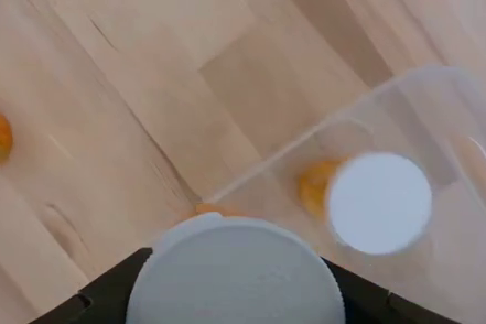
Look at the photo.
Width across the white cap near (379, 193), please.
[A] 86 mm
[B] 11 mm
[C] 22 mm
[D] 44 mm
[D] 44 mm

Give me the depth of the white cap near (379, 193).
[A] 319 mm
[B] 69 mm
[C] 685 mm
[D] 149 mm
[D] 149 mm

